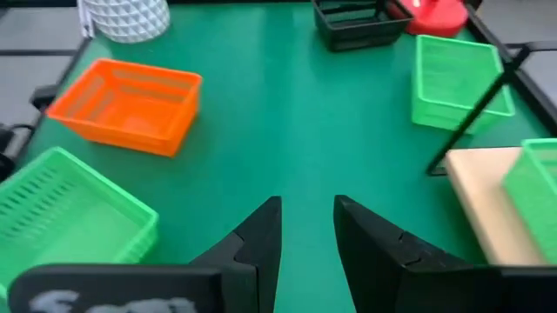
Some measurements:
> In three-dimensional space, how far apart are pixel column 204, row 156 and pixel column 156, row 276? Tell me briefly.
Measured in 3D, the distance from pixel column 204, row 156 to pixel column 156, row 276 is 33.8 centimeters.
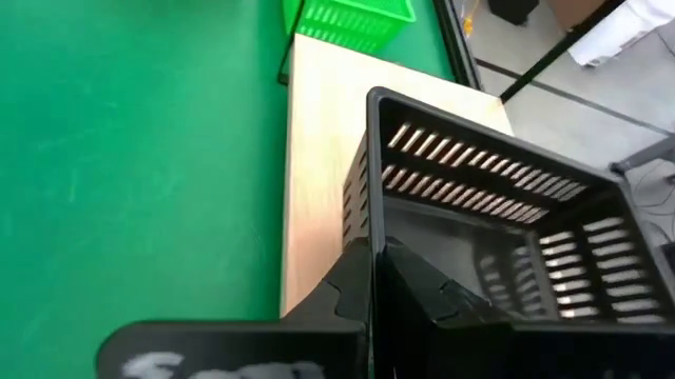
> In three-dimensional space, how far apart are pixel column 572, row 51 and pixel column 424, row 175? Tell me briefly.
Measured in 3D, the distance from pixel column 572, row 51 to pixel column 424, row 175 is 329.0 centimeters.
